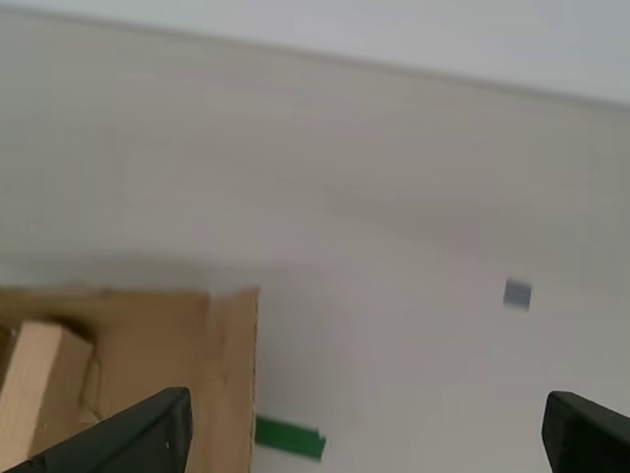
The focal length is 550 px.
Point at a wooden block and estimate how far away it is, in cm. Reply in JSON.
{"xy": [38, 408], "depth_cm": 42.5}
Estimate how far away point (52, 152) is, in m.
0.59
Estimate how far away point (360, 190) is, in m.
0.55
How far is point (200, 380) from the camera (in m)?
0.49
